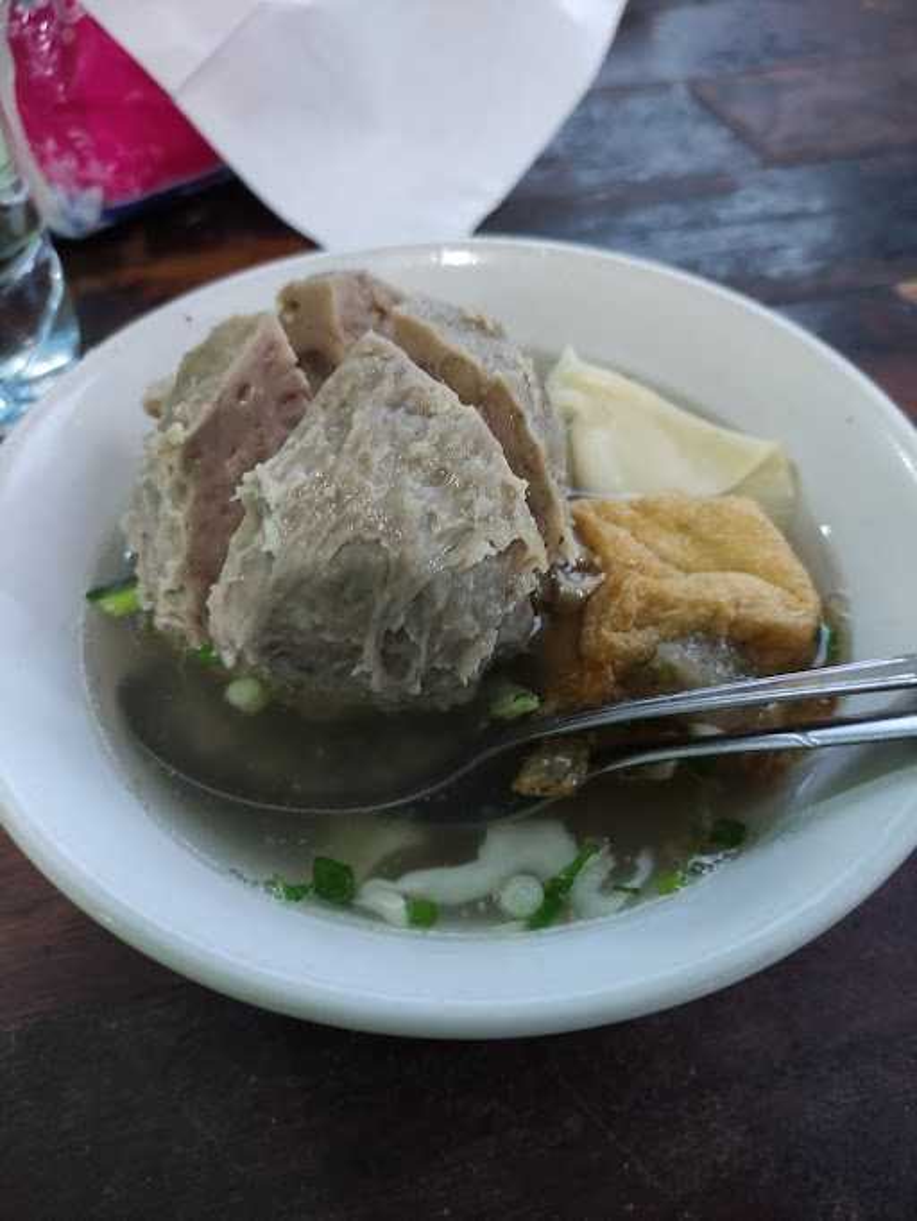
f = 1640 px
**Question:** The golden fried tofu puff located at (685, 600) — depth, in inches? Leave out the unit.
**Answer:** 11.6

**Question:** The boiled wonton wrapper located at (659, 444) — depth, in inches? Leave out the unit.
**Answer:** 13.2

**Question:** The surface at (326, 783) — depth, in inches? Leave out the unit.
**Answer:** 11.6

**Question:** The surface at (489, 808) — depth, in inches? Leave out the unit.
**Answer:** 11.5

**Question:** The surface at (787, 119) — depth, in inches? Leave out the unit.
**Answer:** 17.8

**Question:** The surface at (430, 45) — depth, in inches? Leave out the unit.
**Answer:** 16.3

